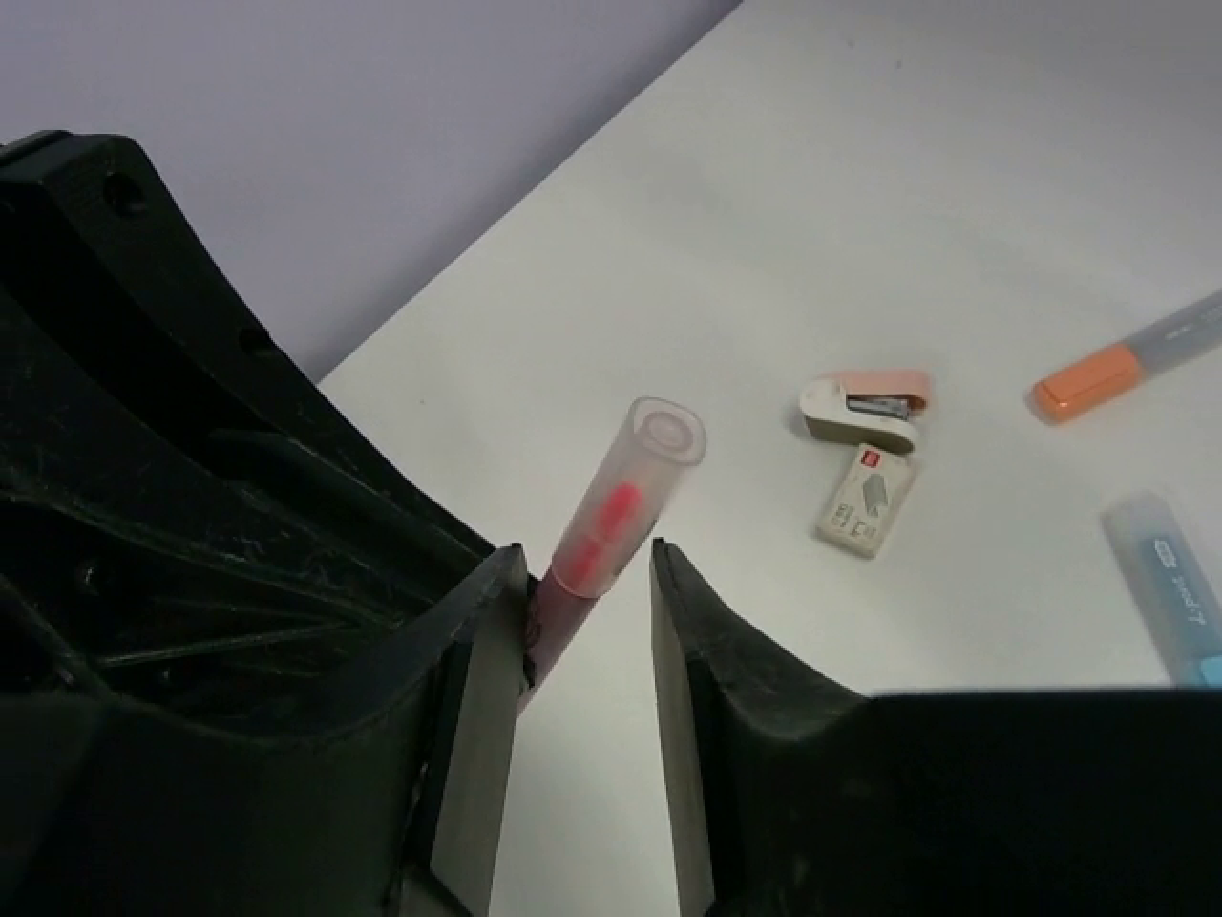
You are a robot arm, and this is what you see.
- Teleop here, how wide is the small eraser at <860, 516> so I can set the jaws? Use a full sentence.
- The small eraser at <860, 516> has a width of 3.0 cm.
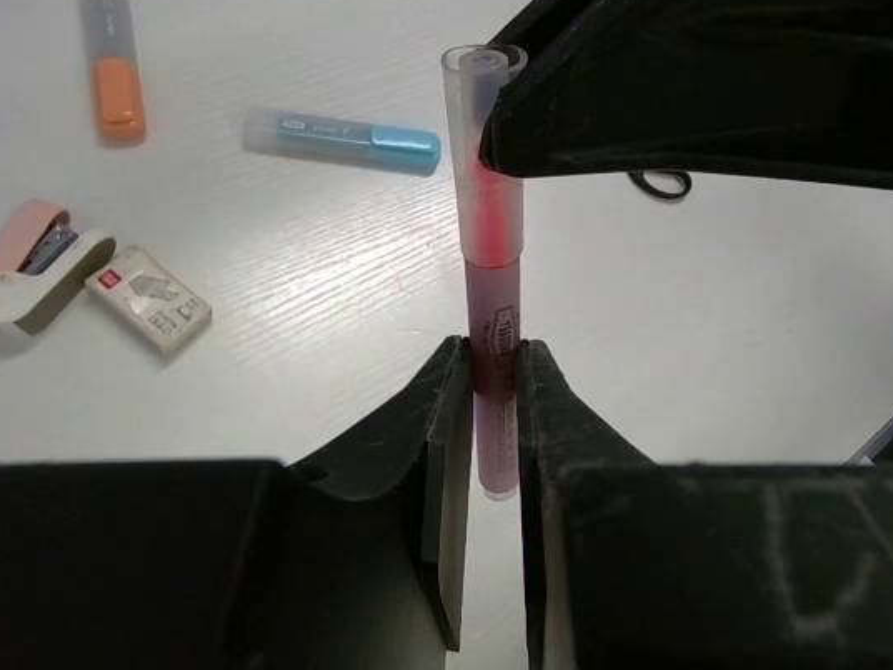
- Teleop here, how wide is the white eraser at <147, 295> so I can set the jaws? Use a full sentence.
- The white eraser at <147, 295> has a width of 3.0 cm.
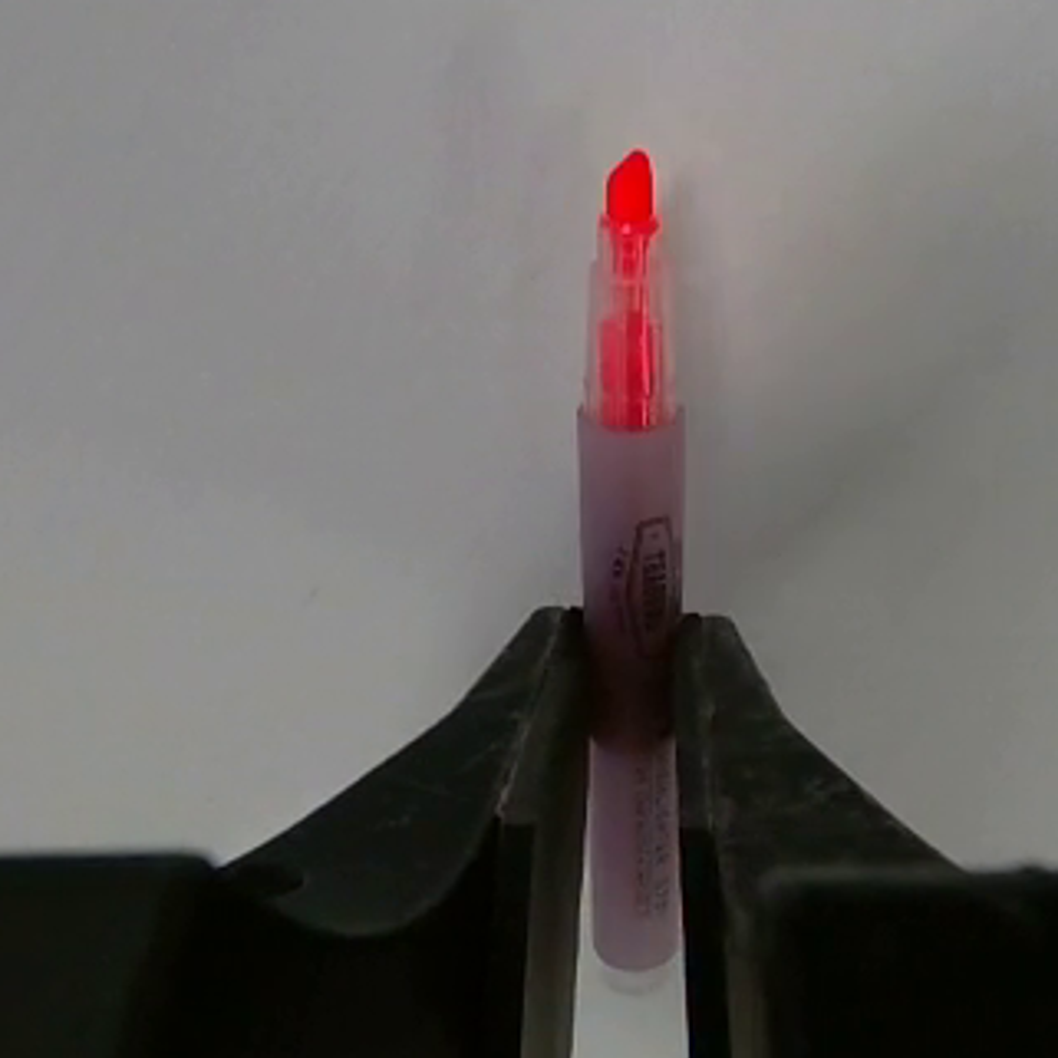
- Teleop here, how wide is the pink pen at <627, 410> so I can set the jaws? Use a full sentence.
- The pink pen at <627, 410> has a width of 1.0 cm.
